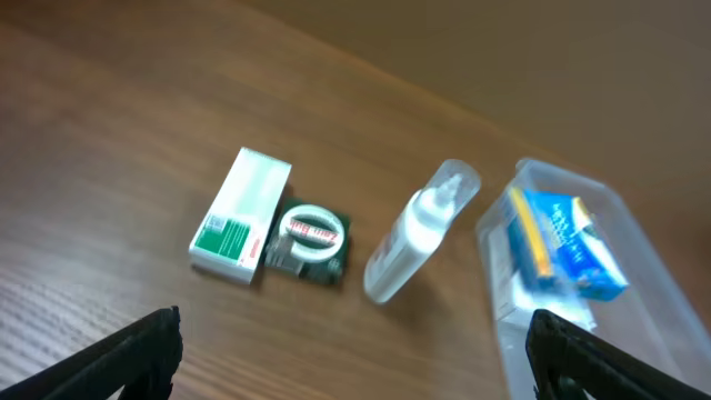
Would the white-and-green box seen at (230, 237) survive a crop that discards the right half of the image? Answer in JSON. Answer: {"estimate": "yes"}
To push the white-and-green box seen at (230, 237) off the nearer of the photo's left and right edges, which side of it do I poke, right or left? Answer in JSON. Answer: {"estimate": "right"}
